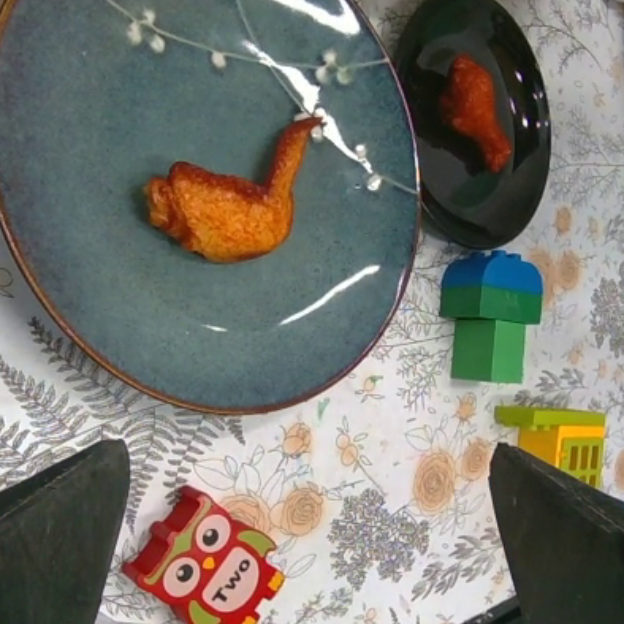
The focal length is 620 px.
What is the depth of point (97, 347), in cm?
23.5
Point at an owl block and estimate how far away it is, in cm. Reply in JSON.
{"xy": [203, 563], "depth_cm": 28.0}
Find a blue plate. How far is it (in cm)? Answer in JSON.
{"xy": [108, 91], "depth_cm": 24.5}
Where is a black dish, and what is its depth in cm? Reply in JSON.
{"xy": [480, 206], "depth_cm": 39.2}
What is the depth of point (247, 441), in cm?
31.1
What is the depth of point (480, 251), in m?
0.39
